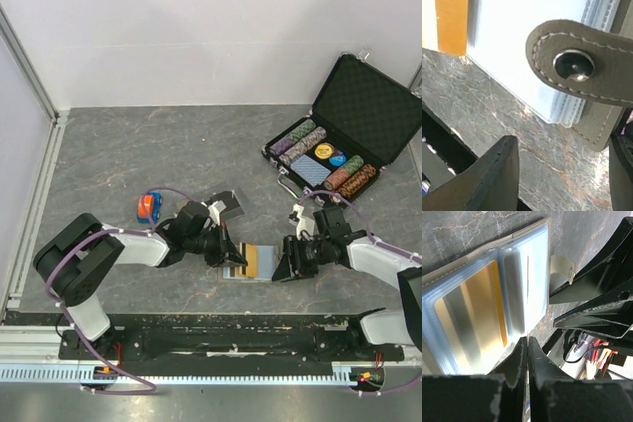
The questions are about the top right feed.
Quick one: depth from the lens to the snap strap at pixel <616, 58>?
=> roughly 94 mm
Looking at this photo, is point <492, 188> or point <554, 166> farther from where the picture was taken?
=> point <554, 166>
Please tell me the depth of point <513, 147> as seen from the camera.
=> roughly 130 mm
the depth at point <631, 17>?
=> roughly 111 mm
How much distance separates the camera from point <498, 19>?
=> roughly 147 mm
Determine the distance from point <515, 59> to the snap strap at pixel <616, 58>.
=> roughly 62 mm
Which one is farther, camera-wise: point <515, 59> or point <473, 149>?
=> point <473, 149>
